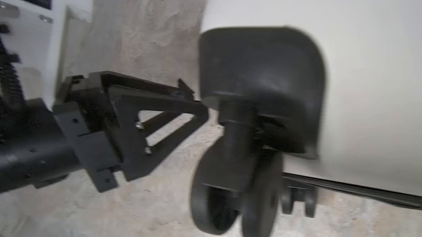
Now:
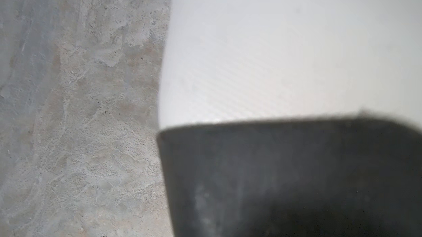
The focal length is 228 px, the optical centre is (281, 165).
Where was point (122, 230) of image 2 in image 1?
[162, 184]
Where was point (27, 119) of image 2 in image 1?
hidden
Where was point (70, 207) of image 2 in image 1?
hidden
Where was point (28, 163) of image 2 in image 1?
hidden
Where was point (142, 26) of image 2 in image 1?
[191, 14]
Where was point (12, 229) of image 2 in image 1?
[68, 183]
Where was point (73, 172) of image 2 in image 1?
hidden
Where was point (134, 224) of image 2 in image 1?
[173, 180]
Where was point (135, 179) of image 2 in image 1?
hidden
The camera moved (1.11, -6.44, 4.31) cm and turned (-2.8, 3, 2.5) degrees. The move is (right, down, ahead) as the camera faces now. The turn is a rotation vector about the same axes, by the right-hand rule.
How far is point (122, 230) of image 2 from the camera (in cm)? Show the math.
Match in image 1: (162, 184)
Lens distortion: small, but non-square pixels can throw off triangulation
Depth by eye ≈ 31.9 cm
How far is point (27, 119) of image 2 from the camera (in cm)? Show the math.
Match in image 1: hidden, so can't triangulate
Depth by eye ≈ 33.7 cm
